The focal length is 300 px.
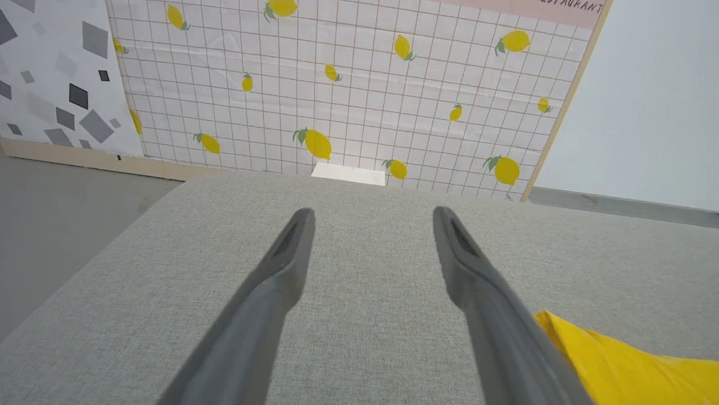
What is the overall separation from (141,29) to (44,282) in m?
0.677

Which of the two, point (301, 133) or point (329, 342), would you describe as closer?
point (329, 342)

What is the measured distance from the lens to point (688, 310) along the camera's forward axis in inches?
10.49

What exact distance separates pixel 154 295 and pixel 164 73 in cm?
83.8

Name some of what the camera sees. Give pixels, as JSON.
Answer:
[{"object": "garment", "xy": [644, 377]}]

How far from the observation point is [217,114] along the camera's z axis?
0.888 meters

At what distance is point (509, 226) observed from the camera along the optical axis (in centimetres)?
36.4

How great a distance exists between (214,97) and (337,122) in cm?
36.8

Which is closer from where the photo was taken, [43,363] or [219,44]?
[43,363]

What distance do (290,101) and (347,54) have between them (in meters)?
0.211

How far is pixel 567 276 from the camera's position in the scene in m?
0.291

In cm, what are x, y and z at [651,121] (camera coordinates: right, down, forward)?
(101.5, -28.1, 98.0)

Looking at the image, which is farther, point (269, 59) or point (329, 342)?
point (269, 59)

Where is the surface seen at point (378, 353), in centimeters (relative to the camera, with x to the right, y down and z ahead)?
(1.3, 10.5, 20.8)

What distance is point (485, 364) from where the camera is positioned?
7.1cm

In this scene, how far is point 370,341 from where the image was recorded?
0.706 feet

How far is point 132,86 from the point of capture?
2.814 feet

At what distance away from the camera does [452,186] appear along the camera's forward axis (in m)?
0.956
